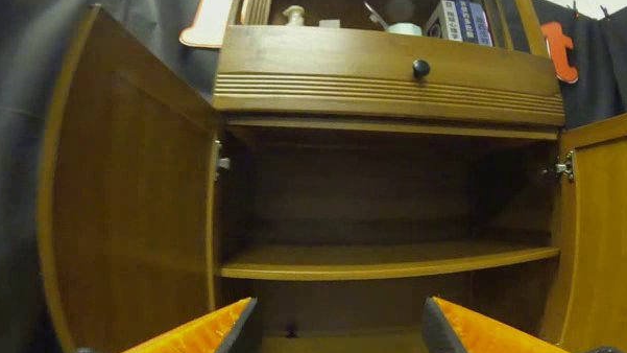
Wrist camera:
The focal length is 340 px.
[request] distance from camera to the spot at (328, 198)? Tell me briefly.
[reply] Around 71.1 cm.
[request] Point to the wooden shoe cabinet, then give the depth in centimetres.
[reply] (387, 84), 38.7 cm
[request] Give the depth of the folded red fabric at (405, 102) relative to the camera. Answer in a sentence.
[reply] I don't see any folded red fabric in this image.
